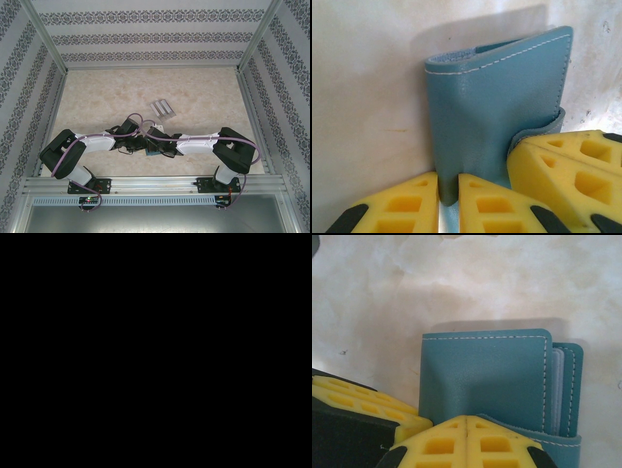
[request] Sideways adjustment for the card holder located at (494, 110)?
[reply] Right 17 millimeters.
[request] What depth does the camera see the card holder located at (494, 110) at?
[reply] 82 millimeters.
